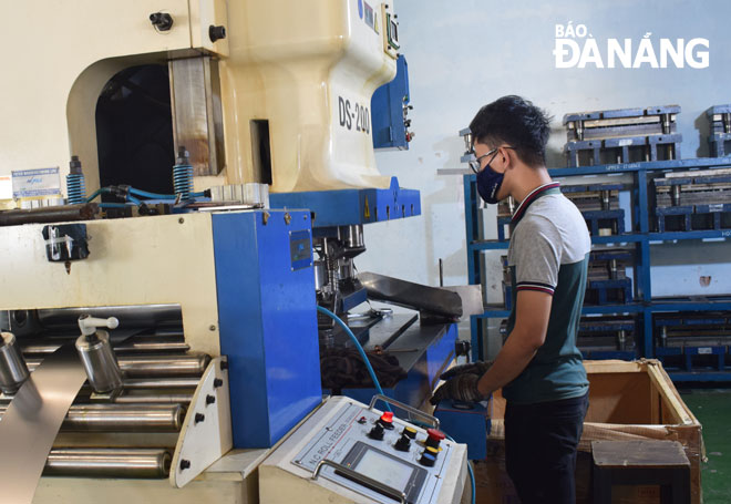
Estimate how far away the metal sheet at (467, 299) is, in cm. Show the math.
Edges: (443, 288), (481, 288)
Real span ≈ 15.0 cm
Span in pixels = 481 - 443 = 38 px
Focal length ≈ 650 px
Distance = focal length · real span / span in pixels = 650 · 15.0 / 38 = 256.6 cm
